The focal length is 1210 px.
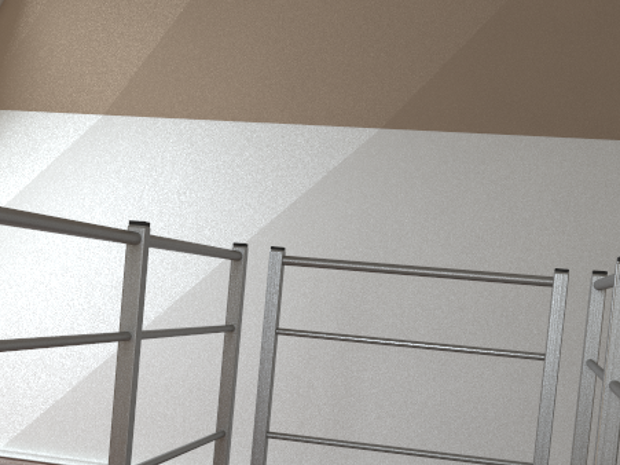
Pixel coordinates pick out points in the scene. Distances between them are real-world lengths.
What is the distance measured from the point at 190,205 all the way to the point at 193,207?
12 mm

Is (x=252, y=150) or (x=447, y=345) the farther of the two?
(x=252, y=150)

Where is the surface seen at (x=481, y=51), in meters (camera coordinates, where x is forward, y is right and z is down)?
(4.03, 0.54, -0.57)

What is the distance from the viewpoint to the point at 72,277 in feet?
14.5

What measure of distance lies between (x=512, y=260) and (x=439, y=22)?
0.82 metres

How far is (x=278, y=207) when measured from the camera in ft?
14.1

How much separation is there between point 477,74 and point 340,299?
87 centimetres

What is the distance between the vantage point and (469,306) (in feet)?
13.7

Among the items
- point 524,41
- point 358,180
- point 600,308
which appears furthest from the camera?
point 358,180

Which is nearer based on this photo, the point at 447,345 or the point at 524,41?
the point at 447,345

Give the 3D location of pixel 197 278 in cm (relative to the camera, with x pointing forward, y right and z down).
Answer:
(433, -40, 16)

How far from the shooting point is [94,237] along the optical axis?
6.11 feet

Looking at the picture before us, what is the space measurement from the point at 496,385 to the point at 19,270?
1.78 metres

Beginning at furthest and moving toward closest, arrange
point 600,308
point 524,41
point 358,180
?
point 358,180, point 524,41, point 600,308

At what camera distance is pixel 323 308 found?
425 cm

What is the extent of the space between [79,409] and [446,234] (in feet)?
4.81

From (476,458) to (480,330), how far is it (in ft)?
4.55

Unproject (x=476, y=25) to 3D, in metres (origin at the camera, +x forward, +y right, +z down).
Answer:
(3.99, 0.52, -0.64)

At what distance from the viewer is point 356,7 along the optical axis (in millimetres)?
4029

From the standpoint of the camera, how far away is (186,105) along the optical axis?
4.34 m

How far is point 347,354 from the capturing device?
422cm

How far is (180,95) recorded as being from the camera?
4.32m
